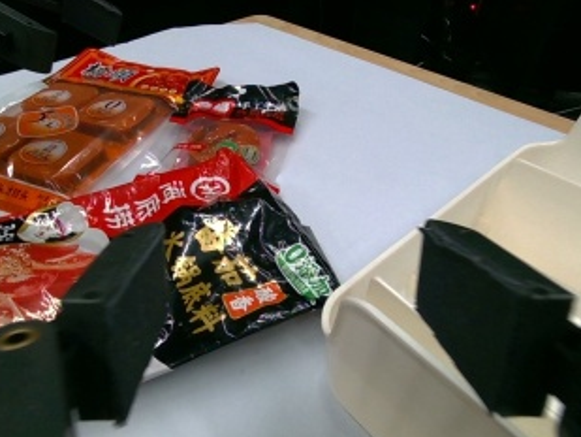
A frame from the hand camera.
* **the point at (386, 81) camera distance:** 470 mm
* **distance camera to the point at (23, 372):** 52 mm
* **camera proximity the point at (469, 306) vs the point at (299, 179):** the point at (469, 306)
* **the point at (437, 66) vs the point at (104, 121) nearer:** the point at (104, 121)
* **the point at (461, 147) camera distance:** 374 mm
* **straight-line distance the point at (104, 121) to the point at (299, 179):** 185 mm
